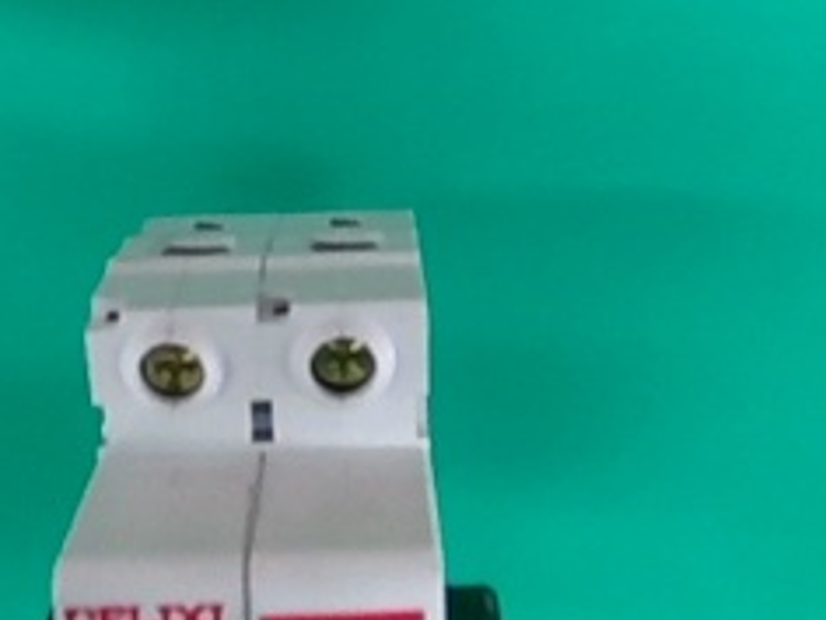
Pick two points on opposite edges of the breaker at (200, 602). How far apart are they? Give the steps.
Actual span: about 3.7 cm
Edge pixels: (57, 605), (442, 599)
Apparent span = sqrt((442 - 57)^2 + (605 - 599)^2) = 385 px
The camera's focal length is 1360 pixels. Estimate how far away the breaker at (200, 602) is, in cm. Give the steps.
Depth = focal length * actual span / apparent span = 1360 * 3.7 / 385 = 13.1 cm
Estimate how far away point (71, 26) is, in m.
0.216
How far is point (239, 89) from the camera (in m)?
0.218
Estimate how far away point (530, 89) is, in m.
0.216
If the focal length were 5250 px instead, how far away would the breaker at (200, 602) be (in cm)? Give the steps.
Depth = focal length * actual span / apparent span = 5250 * 3.7 / 385 = 50.5 cm
